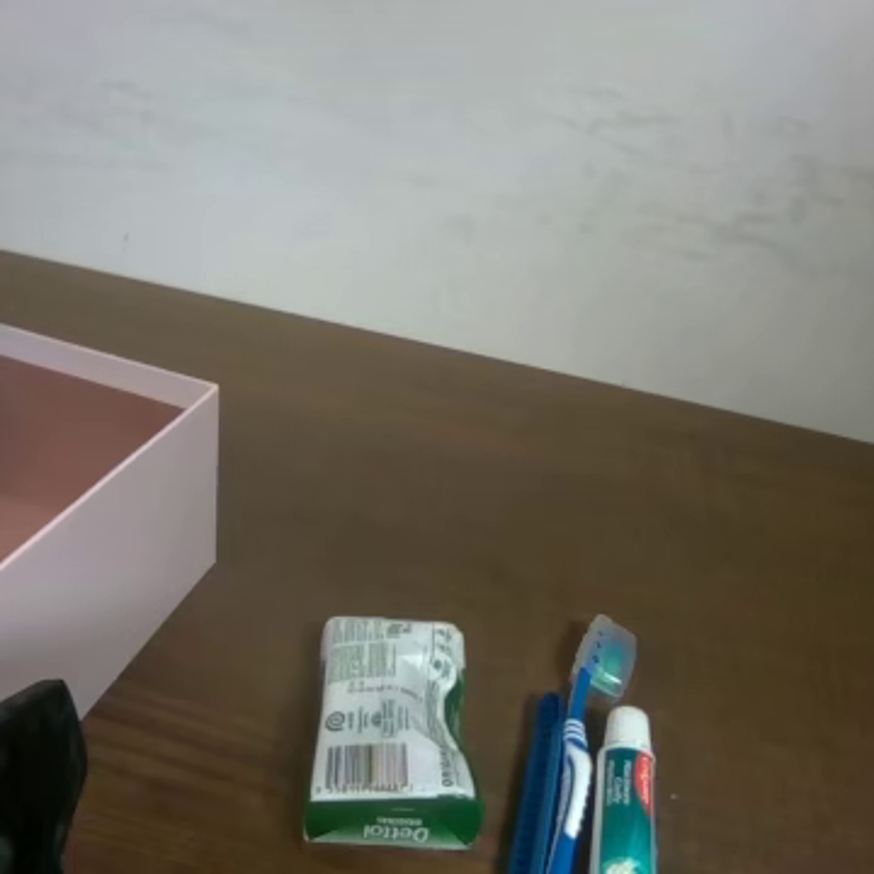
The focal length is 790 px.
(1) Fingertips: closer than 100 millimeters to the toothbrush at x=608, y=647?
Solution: no
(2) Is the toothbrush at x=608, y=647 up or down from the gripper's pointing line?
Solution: down
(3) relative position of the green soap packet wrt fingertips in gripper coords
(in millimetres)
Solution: 20 millimeters to the left, 130 millimeters down, 101 millimeters forward
